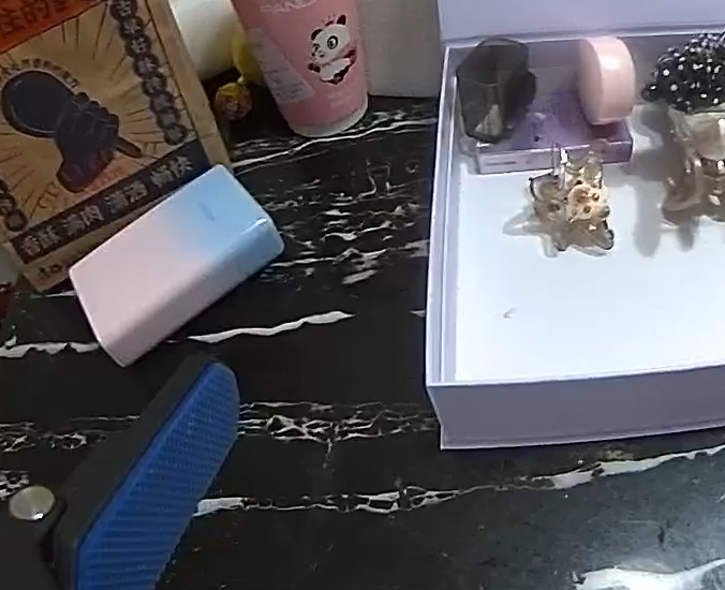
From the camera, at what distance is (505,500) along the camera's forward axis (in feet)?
0.892

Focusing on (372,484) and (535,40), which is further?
(535,40)

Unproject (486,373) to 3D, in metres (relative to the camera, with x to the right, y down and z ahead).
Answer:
(0.057, 0.038, 0.305)

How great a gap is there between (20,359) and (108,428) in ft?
0.310

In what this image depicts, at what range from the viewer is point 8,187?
34.4 cm

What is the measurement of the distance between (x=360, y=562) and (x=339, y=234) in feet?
0.617

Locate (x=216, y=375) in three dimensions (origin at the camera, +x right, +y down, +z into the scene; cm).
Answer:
(-2.6, 1.4, 11.2)

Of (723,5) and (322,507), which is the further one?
(723,5)

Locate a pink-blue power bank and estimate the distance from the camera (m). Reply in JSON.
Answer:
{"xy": [176, 263], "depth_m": 0.353}

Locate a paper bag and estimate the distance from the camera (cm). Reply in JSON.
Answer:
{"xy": [37, 77], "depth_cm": 31.3}

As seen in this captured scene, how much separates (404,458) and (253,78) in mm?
305

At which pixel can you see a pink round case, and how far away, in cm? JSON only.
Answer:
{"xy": [604, 77], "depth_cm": 31.9}

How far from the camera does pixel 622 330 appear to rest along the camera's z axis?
0.982 feet

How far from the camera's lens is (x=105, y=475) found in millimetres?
86

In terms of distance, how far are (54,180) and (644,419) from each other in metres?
0.336

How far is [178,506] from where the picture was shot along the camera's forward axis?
98 mm

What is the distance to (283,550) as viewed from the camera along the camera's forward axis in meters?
0.282

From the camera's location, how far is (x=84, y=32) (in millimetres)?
308

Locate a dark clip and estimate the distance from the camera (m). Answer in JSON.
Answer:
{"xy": [494, 89], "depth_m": 0.333}

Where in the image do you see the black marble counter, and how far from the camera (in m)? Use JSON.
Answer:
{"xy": [464, 574], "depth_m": 0.258}

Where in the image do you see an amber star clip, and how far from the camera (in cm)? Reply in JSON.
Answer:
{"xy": [574, 203], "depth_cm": 31.8}

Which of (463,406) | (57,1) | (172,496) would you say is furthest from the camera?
(57,1)

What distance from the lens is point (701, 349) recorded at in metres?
0.283
